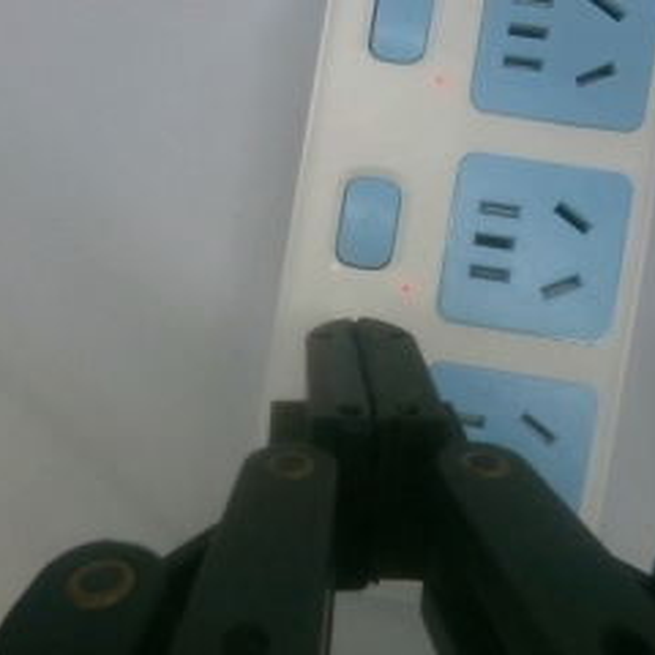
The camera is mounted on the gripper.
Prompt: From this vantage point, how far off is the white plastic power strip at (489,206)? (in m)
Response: 0.118m

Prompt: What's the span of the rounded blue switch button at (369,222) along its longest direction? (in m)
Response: 0.019m

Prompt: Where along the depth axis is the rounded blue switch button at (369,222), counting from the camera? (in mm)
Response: 121mm

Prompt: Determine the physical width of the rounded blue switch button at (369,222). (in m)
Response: 0.012m

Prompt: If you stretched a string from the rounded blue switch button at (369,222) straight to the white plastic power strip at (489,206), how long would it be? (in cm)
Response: 2.4cm

